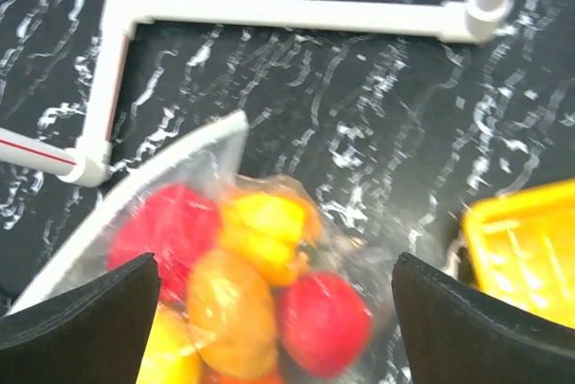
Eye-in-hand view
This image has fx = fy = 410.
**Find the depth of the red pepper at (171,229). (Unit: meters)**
0.303 m.

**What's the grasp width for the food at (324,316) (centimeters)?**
7.2 cm.

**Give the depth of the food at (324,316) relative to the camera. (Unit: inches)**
11.5 in.

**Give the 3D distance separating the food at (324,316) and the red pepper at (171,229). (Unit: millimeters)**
128 mm.

